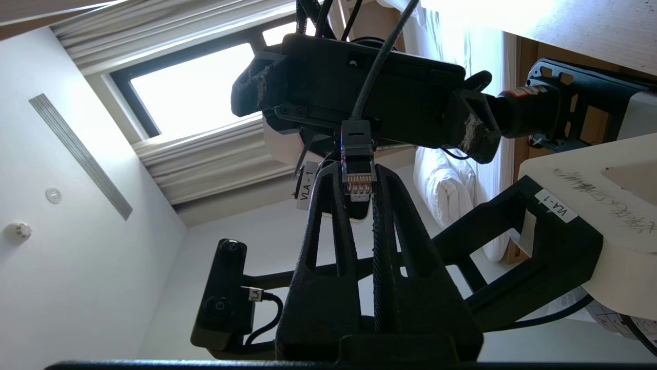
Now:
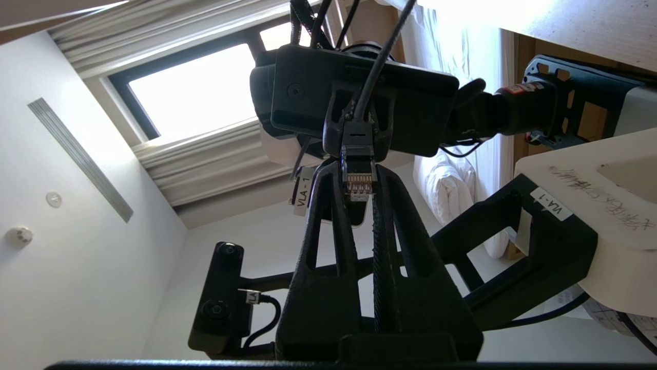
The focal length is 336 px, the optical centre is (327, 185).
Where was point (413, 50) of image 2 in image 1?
[416, 53]
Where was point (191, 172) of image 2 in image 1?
[191, 170]
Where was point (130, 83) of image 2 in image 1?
[132, 81]
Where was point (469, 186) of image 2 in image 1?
[469, 189]
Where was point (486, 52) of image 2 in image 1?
[489, 55]
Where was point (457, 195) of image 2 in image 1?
[457, 197]
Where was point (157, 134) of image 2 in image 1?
[158, 132]
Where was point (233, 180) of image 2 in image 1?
[233, 179]
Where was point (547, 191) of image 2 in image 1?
[552, 193]
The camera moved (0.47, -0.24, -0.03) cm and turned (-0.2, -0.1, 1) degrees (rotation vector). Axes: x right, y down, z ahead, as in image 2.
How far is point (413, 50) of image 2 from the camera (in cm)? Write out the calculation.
Same point in image 1: (416, 53)
Lens distortion: small
Without the rotation = (416, 53) rotated by (0.2, 0.1, -1) degrees = (414, 50)
Parallax in x = 414 - 413 = 1 px, too small to triangulate
Estimated depth ≈ 216.9 cm
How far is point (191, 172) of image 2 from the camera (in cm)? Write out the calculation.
Same point in image 1: (191, 170)
Lens distortion: small
Without the rotation = (191, 170) rotated by (0.2, 0.1, -1) degrees = (191, 171)
Parallax in y = 171 - 172 = -1 px, too small to triangulate
Estimated depth ≈ 269.5 cm
